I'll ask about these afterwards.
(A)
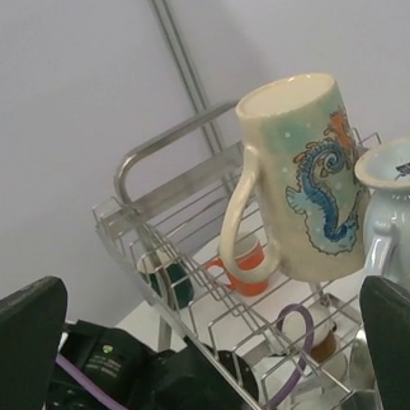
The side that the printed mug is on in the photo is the right.
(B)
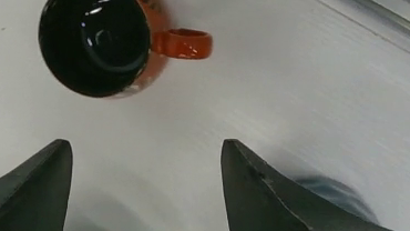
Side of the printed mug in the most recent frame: left.
